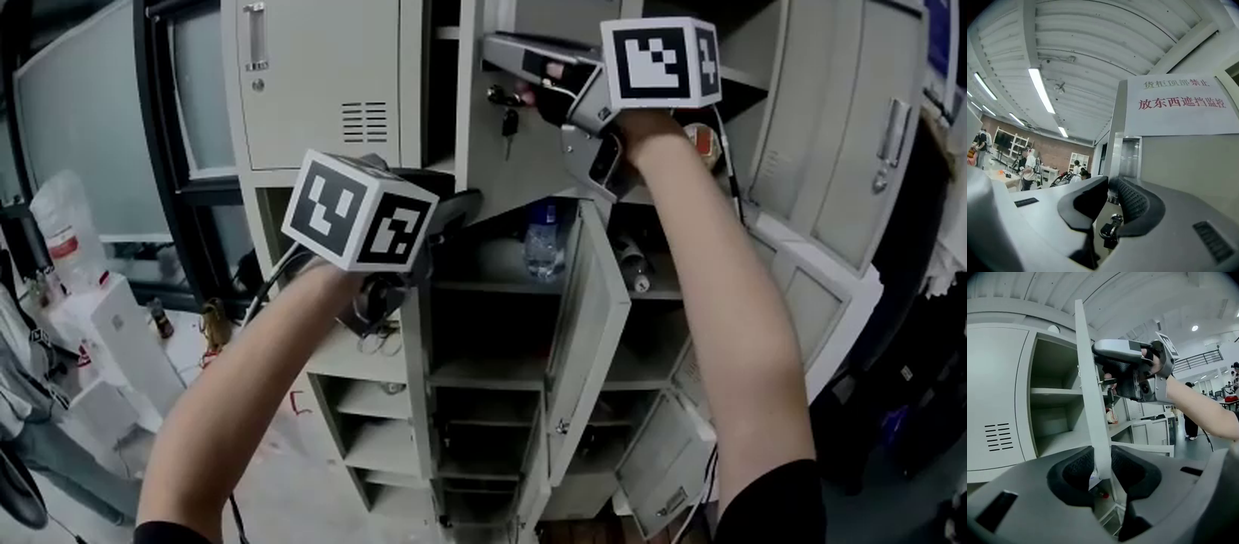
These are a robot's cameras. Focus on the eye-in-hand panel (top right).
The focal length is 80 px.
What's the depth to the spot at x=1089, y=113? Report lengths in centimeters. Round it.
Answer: I'd say 236 cm.
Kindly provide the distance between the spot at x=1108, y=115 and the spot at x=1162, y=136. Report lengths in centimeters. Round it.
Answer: Best guess: 227 cm.
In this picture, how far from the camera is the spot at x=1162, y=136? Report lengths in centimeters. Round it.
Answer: Somewhere near 11 cm.
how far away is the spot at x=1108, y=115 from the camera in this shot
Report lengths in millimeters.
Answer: About 2298 mm.
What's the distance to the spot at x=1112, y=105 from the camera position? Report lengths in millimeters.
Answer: Maybe 1835 mm.
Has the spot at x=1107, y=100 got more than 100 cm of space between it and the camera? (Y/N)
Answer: Y
